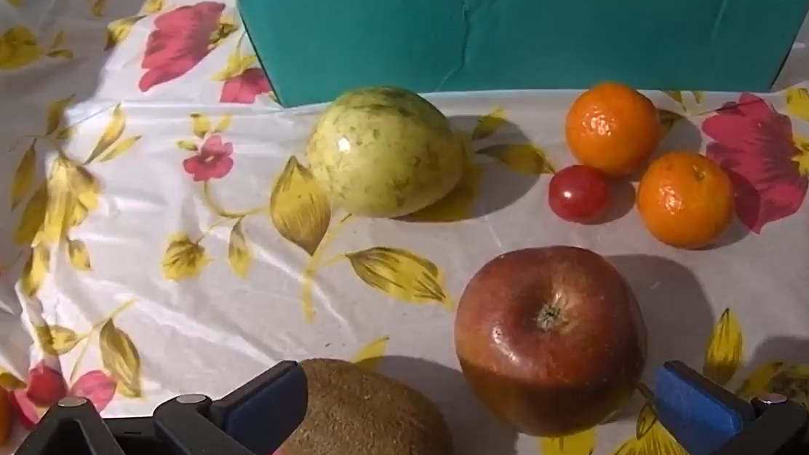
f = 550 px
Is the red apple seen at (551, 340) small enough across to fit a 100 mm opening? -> Yes
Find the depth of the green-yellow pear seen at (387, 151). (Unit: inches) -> About 8.1 in from the camera.
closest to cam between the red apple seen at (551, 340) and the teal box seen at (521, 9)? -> the red apple
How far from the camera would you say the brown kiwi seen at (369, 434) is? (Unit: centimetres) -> Around 17.0 cm.
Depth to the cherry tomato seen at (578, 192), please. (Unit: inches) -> Looks like 9.3 in.
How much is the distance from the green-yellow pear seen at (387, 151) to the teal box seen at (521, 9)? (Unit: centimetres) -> That's roughly 9.3 cm.
